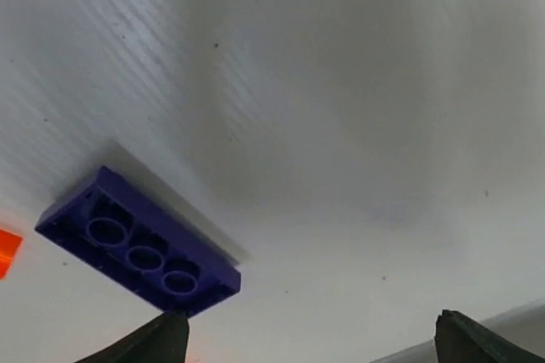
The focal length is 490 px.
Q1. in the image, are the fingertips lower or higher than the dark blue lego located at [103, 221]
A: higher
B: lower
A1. B

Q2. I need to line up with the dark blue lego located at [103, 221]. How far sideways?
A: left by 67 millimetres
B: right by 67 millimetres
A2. A

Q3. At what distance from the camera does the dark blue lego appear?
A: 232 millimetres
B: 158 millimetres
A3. B

